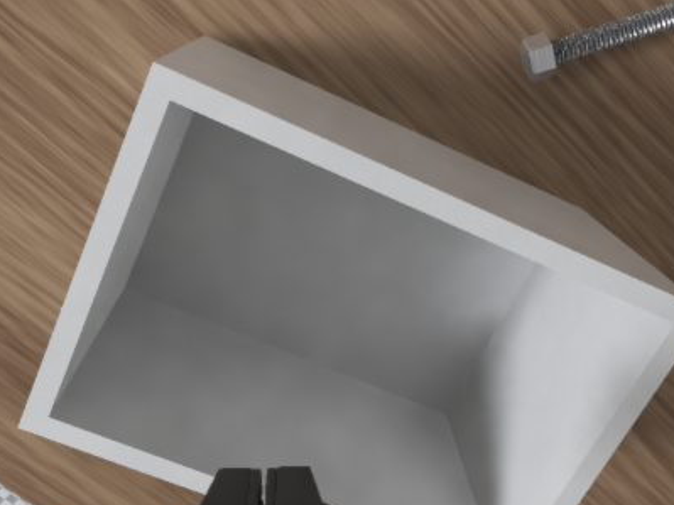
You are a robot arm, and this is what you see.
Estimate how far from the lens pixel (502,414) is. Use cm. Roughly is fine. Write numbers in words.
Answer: twenty-five centimetres
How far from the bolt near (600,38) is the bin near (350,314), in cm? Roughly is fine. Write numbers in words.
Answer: twelve centimetres
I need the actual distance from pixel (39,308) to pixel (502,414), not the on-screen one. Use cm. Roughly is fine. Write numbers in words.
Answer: seventeen centimetres
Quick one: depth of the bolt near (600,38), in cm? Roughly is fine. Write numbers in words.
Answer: twenty-four centimetres
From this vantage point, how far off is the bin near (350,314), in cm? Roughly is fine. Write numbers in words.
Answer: twenty-seven centimetres
